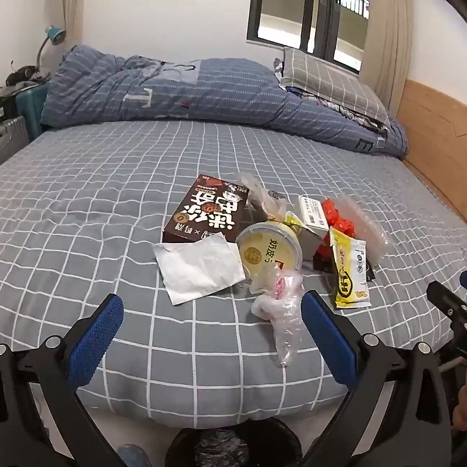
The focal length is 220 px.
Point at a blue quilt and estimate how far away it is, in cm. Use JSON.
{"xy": [94, 86], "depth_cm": 69.5}
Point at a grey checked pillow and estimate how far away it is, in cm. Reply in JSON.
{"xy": [305, 72], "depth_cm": 77.1}
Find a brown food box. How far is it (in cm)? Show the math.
Position in the image: (212, 206)
Endpoints: (177, 207), (241, 220)
Size in the image = √((241 − 177)² + (220 − 207)²) = 65 px
Physical size ≈ 9.2 cm
Distance = focal length × physical size / size in the image = 220 × 9.2 / 65 = 31.1 cm
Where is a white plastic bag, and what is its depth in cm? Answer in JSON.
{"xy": [277, 305], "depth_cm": 20.7}
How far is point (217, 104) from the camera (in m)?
0.788
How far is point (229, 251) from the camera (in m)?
0.263
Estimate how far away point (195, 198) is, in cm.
32.7
